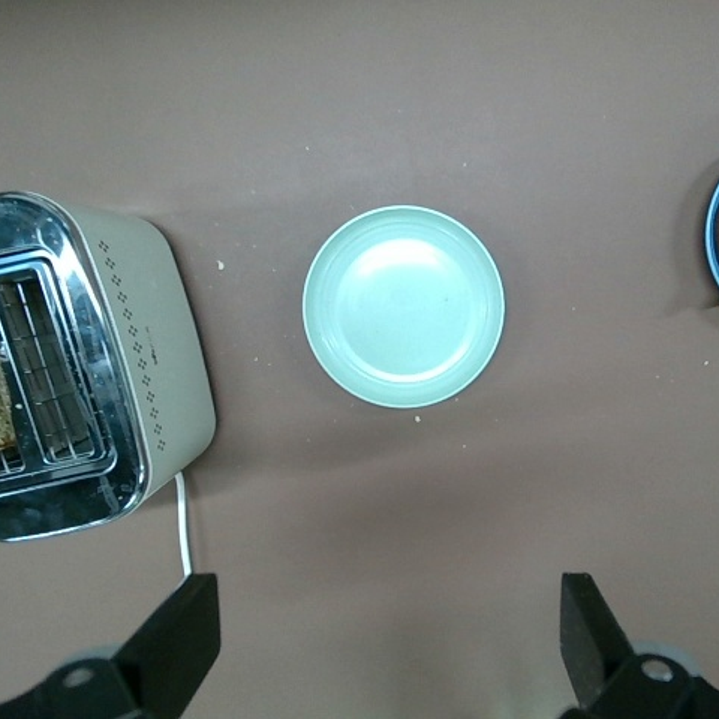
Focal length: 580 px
Q1. How far from the tips of my gripper is the toaster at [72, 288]?
A) 30.2 inches B) 14.1 inches C) 64.8 inches
A1. B

Q2. What is the distance that the fingertips are from the blue plate at [402, 288]?
A) 17.5 inches B) 5.0 inches C) 2.6 inches D) 9.3 inches
A2. A

